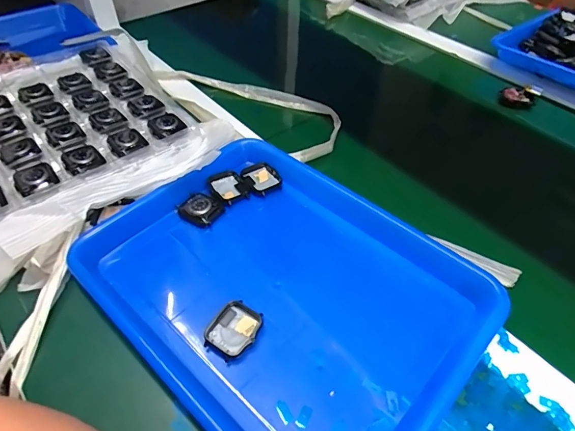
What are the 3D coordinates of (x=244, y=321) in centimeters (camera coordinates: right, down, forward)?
(-3.8, 9.2, 35.3)

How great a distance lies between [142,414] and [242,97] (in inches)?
17.65

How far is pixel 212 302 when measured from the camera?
36.8cm

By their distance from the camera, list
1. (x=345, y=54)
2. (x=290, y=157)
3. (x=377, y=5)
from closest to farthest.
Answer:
1. (x=290, y=157)
2. (x=377, y=5)
3. (x=345, y=54)

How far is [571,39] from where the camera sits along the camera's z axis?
0.638m

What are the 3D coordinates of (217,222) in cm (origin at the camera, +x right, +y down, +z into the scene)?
(-7.5, 0.8, 43.1)

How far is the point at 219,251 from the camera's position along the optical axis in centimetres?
40.7

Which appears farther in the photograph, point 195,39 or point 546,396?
point 195,39

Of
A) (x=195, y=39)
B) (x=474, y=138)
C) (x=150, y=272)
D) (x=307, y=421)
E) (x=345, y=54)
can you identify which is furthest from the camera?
(x=474, y=138)

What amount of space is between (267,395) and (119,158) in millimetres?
287

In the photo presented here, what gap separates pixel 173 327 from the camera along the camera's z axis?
1.158ft

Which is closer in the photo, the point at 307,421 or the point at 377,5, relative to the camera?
the point at 307,421

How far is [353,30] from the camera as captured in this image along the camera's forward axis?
33.36 inches

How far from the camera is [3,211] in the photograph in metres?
0.387

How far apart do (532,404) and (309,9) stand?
0.873m

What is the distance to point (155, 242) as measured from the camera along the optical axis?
42.0 centimetres

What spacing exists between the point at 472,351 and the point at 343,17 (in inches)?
27.73

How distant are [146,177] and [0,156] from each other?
0.169 metres

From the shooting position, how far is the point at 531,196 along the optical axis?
1009 millimetres

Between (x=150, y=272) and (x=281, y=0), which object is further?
(x=281, y=0)

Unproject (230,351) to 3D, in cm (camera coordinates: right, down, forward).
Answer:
(-4.7, 11.2, 33.3)

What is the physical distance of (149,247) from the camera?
41.4 centimetres

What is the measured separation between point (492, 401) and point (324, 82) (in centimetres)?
107.8
